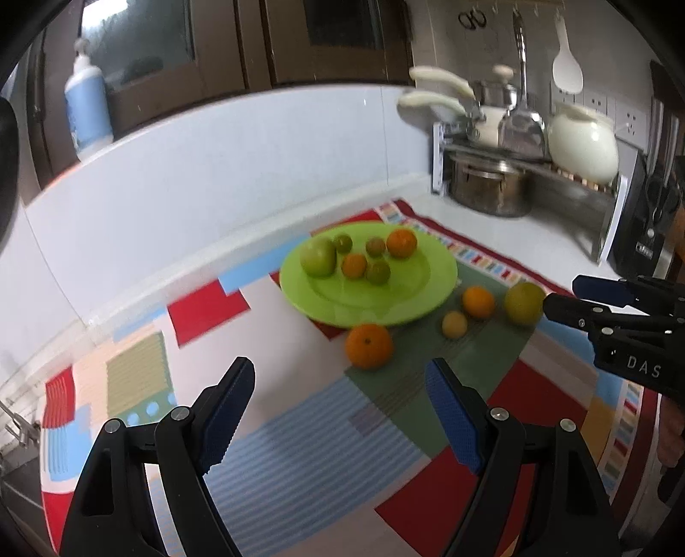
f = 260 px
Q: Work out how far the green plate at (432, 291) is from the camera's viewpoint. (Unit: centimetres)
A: 27.8
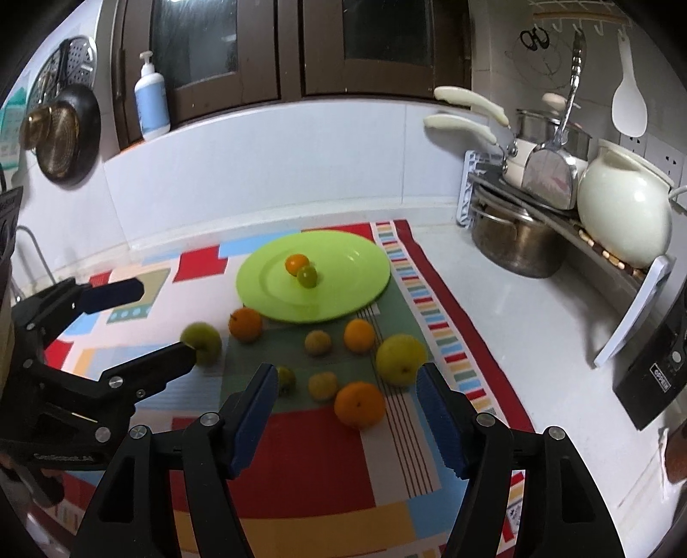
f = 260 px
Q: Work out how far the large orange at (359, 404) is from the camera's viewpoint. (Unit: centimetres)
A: 19.7
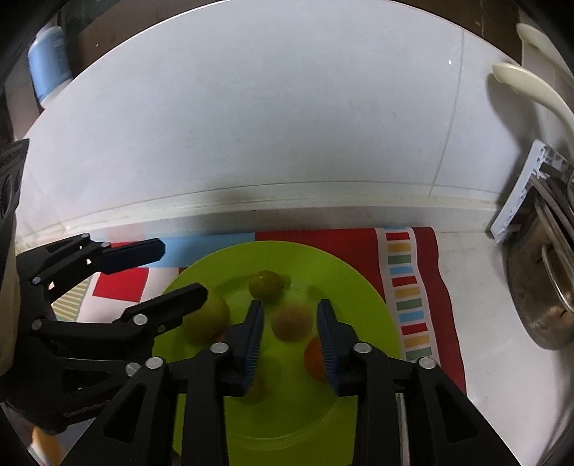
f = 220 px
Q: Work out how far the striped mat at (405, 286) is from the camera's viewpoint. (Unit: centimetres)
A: 19.3
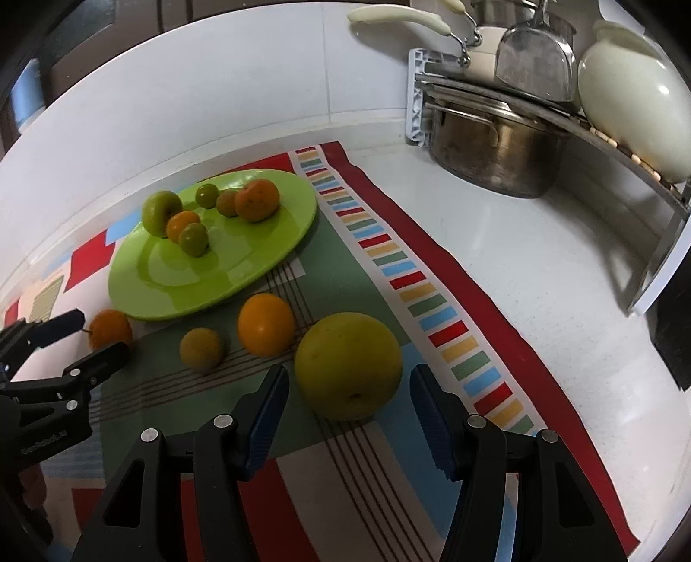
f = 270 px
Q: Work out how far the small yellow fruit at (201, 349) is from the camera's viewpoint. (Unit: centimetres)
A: 13.1
